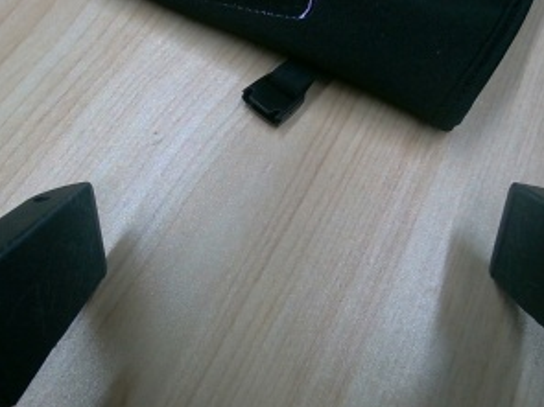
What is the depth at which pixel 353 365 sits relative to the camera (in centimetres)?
8.8

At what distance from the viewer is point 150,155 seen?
0.354 ft

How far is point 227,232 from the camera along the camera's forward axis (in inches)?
3.93

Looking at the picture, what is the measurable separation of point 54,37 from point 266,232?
92mm

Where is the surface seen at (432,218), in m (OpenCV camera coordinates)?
(0.041, 0.004, 0.102)

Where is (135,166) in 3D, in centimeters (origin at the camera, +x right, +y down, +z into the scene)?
(-3.6, -1.0, 10.6)

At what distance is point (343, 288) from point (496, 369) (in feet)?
0.12

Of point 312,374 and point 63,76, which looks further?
point 63,76

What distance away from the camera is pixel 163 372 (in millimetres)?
87

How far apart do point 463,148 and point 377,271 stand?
0.146 ft

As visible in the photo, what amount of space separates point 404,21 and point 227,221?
7.1 cm

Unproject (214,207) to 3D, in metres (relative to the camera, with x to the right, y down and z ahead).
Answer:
(-0.015, 0.001, 0.102)

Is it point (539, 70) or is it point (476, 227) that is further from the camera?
point (539, 70)

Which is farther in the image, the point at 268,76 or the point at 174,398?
the point at 268,76

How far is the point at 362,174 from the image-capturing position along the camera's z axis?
107 mm

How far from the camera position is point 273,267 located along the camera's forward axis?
0.317 ft

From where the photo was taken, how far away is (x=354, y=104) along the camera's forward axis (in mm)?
116

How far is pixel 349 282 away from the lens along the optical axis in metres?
0.10

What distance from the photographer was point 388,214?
103mm

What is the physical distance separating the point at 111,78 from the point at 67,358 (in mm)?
77

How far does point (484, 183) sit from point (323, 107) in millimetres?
48
